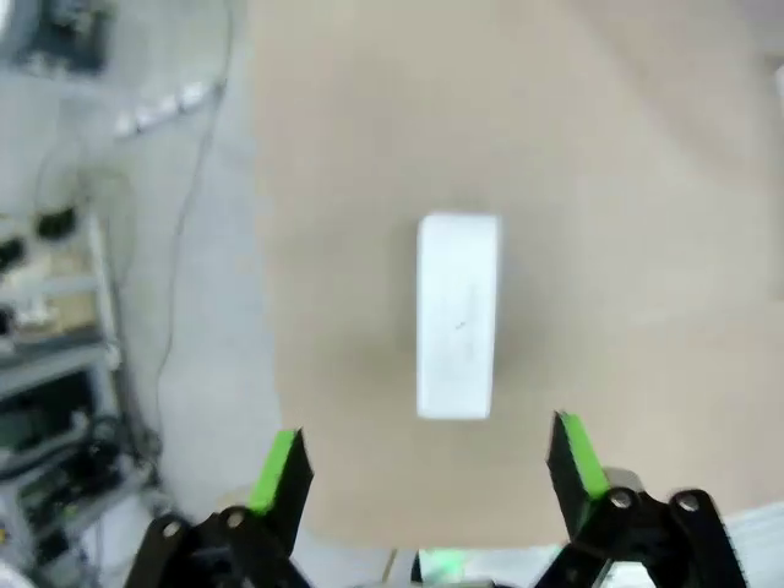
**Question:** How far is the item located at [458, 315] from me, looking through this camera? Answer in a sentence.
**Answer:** The z-distance from the camera to the item located at [458, 315] is 10.8 inches.

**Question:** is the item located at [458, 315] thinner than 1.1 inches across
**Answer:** no

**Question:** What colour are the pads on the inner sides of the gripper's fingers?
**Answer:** The pads are bright green.

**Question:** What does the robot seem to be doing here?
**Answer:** It seems to be positioning its open gripper near an object on the table, perhaps to pick it up or just after putting it down.

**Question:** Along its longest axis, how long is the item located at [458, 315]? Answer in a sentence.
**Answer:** The maximum extent of the item located at [458, 315] is roughly 5.3 inches.

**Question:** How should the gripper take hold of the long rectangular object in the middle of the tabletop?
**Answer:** Line up the fingers with its two long sides and close them gently across its narrow width.

